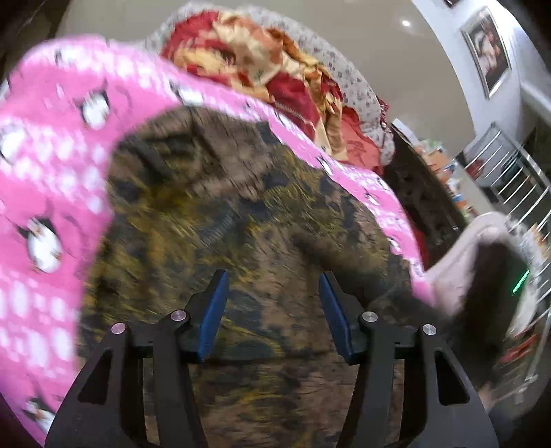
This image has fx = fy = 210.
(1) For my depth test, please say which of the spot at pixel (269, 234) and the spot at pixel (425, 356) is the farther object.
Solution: The spot at pixel (269, 234)
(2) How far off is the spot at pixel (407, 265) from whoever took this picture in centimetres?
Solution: Around 38.0cm
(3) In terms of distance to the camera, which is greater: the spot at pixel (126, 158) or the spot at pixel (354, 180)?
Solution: The spot at pixel (354, 180)
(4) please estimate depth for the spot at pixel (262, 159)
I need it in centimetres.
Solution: Around 24.3cm
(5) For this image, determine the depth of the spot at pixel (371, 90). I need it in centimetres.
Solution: Around 83.5cm
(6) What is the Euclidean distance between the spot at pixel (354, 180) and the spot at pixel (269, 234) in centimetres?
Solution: Around 39.5cm
